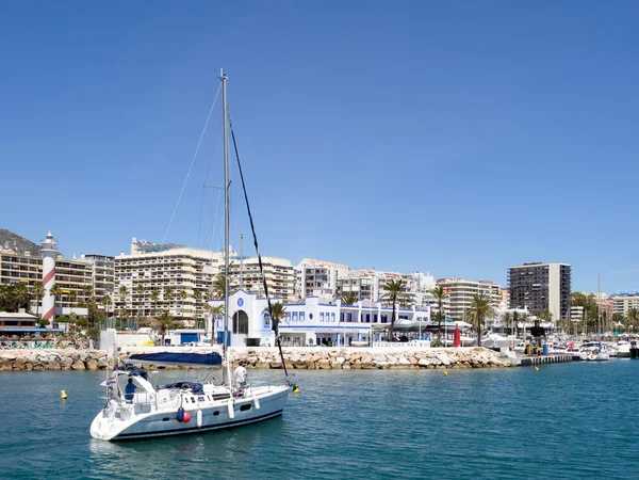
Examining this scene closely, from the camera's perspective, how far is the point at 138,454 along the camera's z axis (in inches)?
1208

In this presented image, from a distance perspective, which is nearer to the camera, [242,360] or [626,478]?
[626,478]

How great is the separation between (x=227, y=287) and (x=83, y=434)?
1076cm

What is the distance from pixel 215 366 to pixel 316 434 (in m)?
6.98

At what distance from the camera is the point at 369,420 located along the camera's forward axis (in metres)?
39.7

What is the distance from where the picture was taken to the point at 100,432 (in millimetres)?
32875

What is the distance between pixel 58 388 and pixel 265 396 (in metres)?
25.1

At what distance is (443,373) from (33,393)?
4159cm

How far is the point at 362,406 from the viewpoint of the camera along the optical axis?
45.1m

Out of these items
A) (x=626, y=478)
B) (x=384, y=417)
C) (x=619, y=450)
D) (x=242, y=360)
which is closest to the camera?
(x=626, y=478)

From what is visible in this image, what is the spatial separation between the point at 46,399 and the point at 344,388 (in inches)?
913

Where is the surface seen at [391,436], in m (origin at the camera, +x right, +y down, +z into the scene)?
(3.80, 10.39, 35.06)

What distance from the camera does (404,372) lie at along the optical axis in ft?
241

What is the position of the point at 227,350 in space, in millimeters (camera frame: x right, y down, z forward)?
(-5290, 6330, 38094)

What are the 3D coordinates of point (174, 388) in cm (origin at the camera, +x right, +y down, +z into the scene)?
(-773, 790, 3528)

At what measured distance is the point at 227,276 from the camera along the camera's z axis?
3884 centimetres

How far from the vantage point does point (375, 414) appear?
42000mm

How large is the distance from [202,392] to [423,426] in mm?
12821

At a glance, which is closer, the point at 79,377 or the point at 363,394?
the point at 363,394

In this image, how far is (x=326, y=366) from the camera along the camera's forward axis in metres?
78.1

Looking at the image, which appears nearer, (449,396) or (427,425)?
(427,425)

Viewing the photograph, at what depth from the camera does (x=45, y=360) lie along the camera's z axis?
7725 cm

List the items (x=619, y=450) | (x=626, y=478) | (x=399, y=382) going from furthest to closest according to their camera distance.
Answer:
(x=399, y=382) → (x=619, y=450) → (x=626, y=478)
